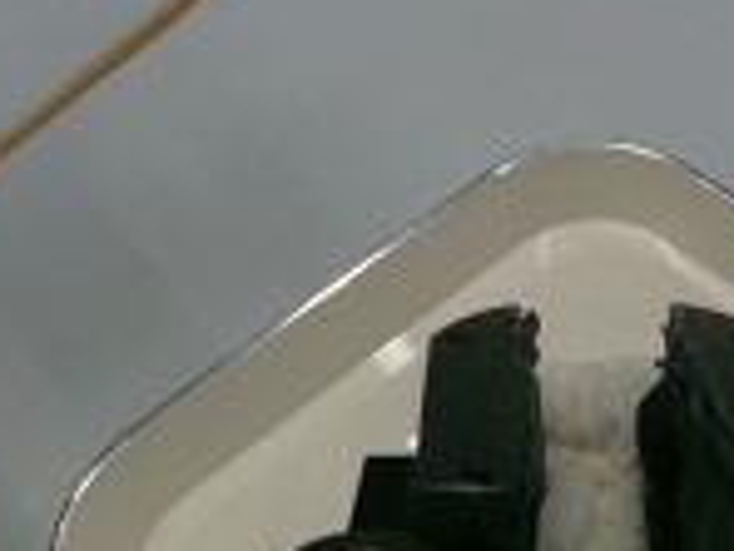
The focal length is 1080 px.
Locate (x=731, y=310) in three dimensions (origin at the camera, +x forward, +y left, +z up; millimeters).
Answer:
(214, -75, -7)

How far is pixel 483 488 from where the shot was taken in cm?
7.4

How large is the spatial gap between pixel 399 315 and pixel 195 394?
4.6 cm

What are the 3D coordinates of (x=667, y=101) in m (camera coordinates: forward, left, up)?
(0.265, -0.076, 0.043)

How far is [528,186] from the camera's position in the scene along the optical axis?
0.239 metres

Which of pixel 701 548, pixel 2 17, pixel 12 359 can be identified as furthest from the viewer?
pixel 2 17

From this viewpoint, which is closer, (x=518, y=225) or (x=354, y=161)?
(x=518, y=225)

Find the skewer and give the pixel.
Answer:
(37, 116)

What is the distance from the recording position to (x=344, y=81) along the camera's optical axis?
310 millimetres

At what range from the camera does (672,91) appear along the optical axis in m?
0.267

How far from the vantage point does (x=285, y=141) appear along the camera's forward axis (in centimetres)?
29.9

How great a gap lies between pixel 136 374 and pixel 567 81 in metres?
0.131

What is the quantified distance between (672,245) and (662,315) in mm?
18

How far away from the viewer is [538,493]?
86 mm

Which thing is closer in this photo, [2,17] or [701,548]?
[701,548]

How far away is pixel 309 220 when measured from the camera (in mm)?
275

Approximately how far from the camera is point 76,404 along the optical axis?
25.6 cm
